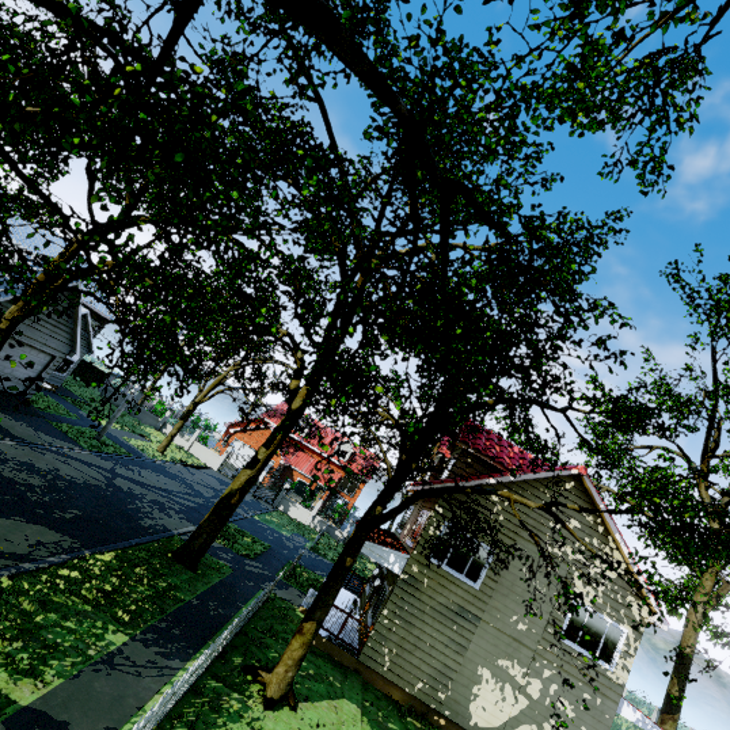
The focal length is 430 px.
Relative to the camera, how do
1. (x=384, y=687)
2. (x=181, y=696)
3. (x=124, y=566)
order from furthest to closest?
(x=384, y=687)
(x=124, y=566)
(x=181, y=696)

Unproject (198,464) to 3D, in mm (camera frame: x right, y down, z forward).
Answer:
(-13651, 8301, 36943)

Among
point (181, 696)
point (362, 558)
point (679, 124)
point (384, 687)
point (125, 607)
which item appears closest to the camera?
point (181, 696)

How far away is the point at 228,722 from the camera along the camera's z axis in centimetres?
858

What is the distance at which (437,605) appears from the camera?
1443 cm

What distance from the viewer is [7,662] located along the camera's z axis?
729cm

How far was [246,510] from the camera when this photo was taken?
99.2 feet

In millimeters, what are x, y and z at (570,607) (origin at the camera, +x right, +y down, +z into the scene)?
(4890, 5733, 10037)

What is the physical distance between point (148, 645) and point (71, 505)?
7256 mm

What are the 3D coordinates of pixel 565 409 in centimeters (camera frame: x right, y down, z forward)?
(619, 136, 1301)

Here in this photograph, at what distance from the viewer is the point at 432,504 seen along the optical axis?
16.2 metres

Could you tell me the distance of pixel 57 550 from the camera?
11.7 metres

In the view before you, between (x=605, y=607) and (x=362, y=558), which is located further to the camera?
(x=362, y=558)

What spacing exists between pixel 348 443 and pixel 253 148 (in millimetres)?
49233

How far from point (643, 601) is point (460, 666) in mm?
8222

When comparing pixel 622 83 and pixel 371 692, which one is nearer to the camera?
pixel 371 692

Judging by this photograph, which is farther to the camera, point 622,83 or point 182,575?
point 622,83

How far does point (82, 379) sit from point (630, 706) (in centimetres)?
4592

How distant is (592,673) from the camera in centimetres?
1386

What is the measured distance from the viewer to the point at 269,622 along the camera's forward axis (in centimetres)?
1404

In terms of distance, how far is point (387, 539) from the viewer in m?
17.6

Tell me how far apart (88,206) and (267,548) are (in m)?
17.8

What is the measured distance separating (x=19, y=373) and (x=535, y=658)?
25473mm
